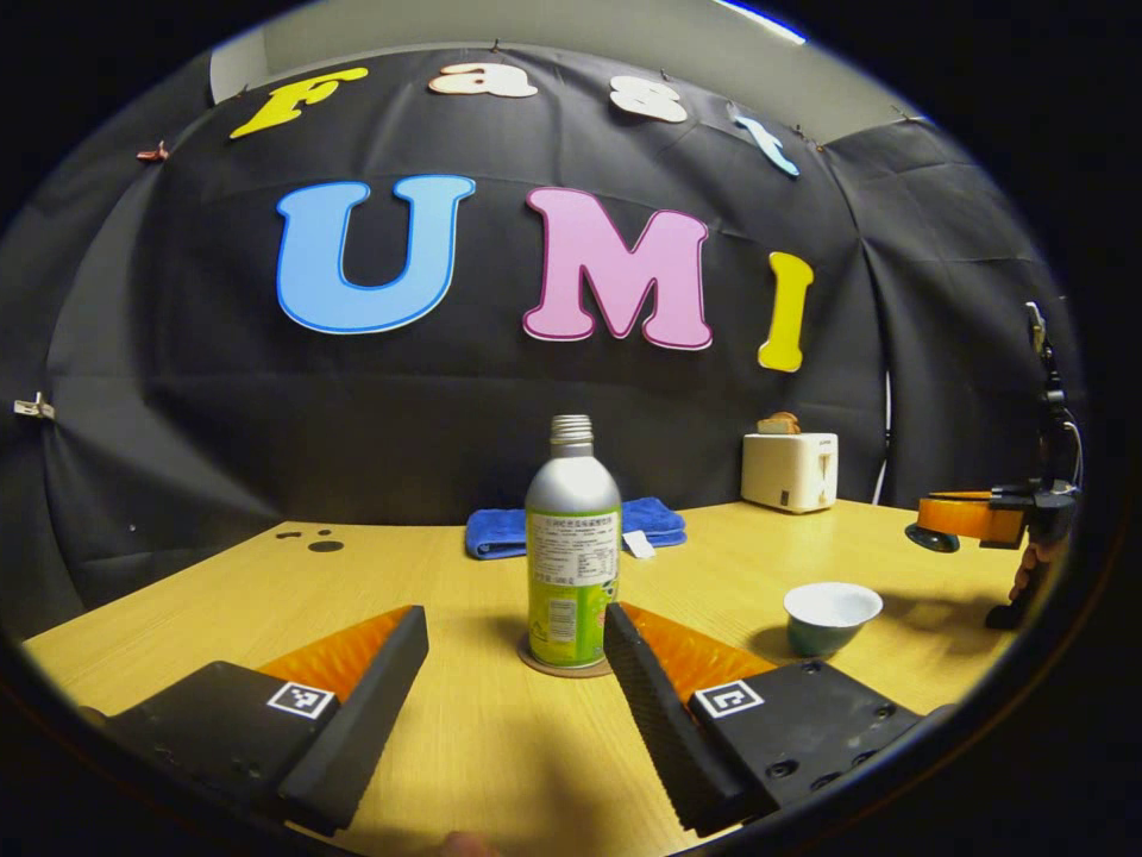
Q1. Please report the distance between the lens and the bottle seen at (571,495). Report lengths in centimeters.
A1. Approximately 22.9 cm.

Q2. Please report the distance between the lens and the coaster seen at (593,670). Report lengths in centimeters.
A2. Approximately 22.1 cm.

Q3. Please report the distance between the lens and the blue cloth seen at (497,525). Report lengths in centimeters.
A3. Approximately 57.6 cm.

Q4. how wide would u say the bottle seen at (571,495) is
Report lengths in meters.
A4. Approximately 0.060 m.

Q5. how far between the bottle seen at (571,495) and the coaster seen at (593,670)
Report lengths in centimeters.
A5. Approximately 15.2 cm.

